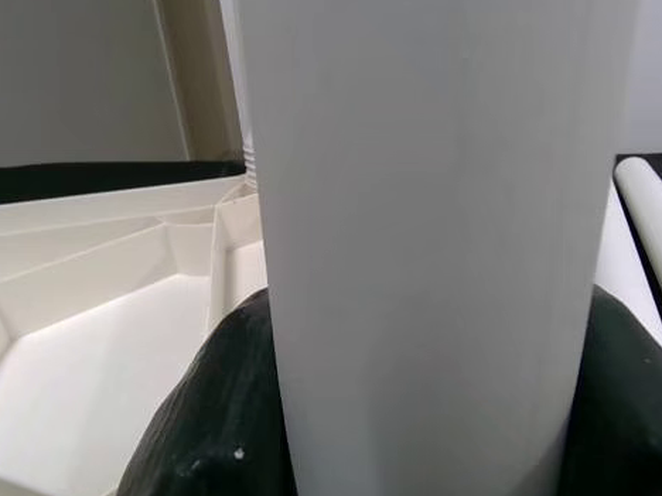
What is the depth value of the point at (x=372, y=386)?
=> about 2.3 inches
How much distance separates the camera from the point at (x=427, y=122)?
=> about 2.0 inches
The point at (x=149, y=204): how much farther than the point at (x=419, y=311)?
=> about 12.9 inches
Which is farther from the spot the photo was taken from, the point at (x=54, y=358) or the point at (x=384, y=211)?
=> the point at (x=54, y=358)
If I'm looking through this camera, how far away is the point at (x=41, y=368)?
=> about 10.9 inches
